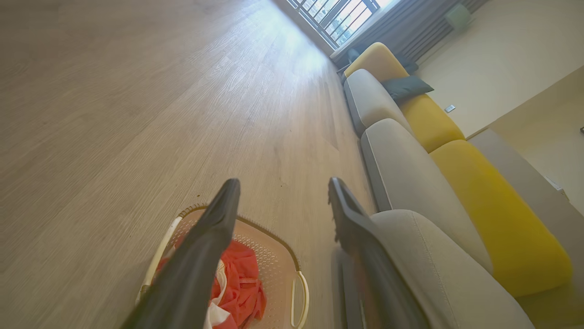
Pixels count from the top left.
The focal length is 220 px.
Q: Which is nearer to us in this shot, pixel (388, 178) or pixel (451, 103)?
A: pixel (388, 178)
Q: How long would a straight line from pixel (388, 178) to pixel (439, 66) be? Report lengths in m. Number only.
A: 2.55
Q: Tell which is farther away: pixel (510, 166) or pixel (269, 301).
A: pixel (510, 166)
Q: how far away is pixel (534, 178) from the camera in this shot
Report lengths in m. Number only.
A: 1.55
Q: Under 2m from the camera, pixel (372, 188)? True or false?
A: True.
Q: Report the depth value at pixel (439, 66). Report lengths in m. Number only.
A: 2.97
Q: Between pixel (534, 178) and pixel (510, 166), what's the distance? Report lengths in m. Number only.
A: 0.19
